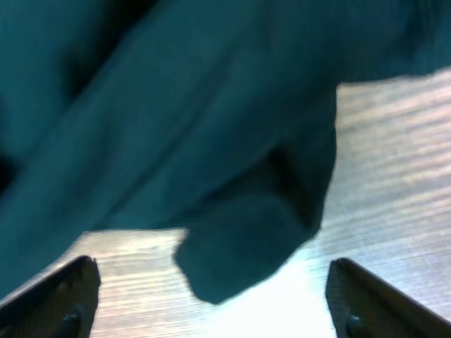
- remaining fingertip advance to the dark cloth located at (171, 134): 0.085 m
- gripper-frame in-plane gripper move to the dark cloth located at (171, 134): left: 0.021 m, then up: 0.011 m
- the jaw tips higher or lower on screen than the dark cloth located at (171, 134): lower
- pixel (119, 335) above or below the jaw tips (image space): below
